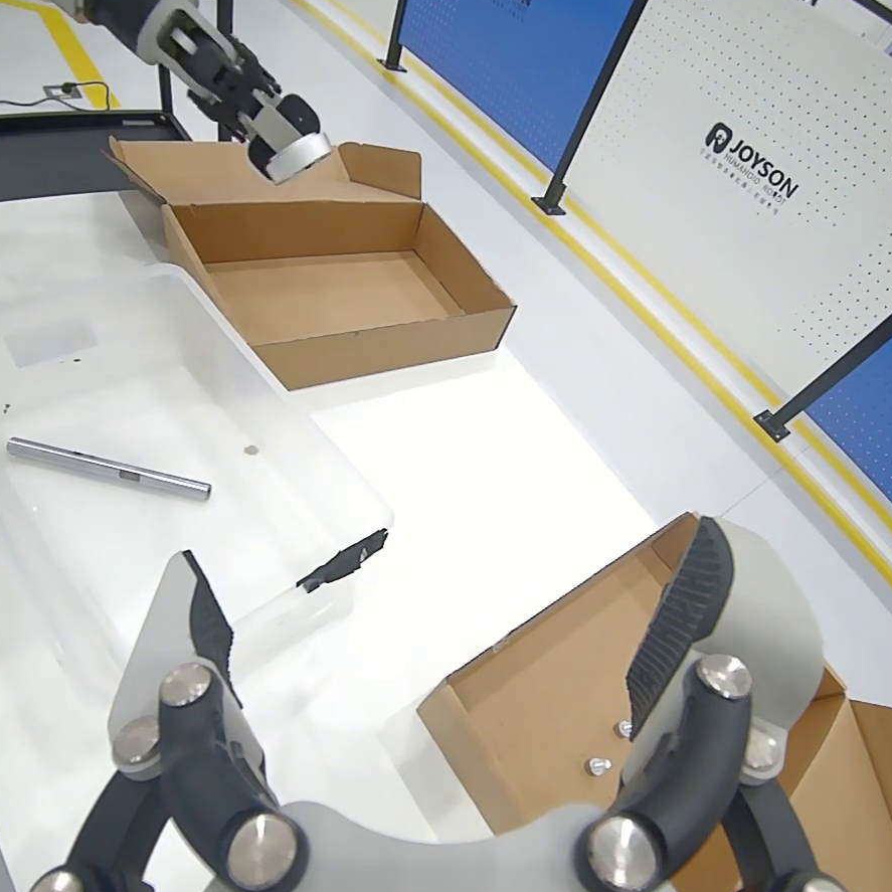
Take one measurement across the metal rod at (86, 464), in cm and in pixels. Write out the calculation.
True size ~ 15.2 cm
Endpoints: (6, 445), (209, 493)
Size in the image = sqrt((209 - 6)**2 + (493 - 445)**2) = 209 px
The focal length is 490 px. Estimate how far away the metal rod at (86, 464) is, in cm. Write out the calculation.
Depth = focal length * true size / size in the image = 490 * 15.2 / 209 = 35.6 cm
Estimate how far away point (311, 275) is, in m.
0.584
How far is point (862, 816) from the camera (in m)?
0.390
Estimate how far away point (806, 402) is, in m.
1.702
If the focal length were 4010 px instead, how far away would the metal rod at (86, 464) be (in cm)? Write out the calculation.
Depth = focal length * true size / size in the image = 4010 * 15.2 / 209 = 291.6 cm
